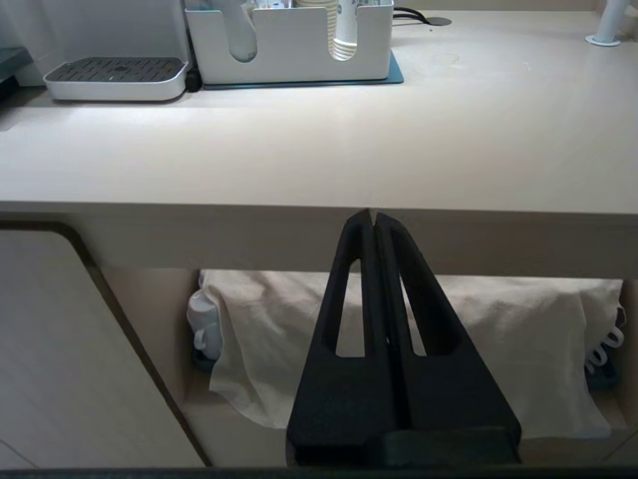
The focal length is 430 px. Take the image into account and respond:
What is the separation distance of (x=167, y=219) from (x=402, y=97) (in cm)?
35.7

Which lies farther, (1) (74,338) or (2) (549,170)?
(1) (74,338)

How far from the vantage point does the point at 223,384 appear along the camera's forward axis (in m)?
0.79

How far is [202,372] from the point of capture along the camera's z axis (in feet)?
2.70

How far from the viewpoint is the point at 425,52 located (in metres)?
0.73

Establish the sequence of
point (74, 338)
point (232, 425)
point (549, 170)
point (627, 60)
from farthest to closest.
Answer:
point (232, 425) → point (627, 60) → point (74, 338) → point (549, 170)

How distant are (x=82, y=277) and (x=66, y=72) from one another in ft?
1.01

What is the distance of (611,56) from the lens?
2.273 feet

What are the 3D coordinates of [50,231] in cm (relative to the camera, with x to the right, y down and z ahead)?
(-28.2, -0.8, 46.5)

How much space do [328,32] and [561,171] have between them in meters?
0.35

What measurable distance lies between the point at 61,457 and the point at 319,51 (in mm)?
987

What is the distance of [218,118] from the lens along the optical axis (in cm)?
56.8

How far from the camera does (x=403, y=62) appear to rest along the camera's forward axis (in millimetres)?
693

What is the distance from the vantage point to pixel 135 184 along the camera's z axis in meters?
0.46

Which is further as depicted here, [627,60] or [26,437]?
[26,437]

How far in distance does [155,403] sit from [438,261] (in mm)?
547

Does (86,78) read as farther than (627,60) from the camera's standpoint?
No

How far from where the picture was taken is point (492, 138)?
1.671ft

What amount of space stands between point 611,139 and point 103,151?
23.69 inches

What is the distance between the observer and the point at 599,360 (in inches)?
29.72

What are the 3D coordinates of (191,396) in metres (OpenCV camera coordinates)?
(-0.237, 0.290, 0.806)

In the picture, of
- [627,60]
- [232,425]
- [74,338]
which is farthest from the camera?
[232,425]

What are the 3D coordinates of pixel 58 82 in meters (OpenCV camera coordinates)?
(-0.352, -0.213, 0.599)
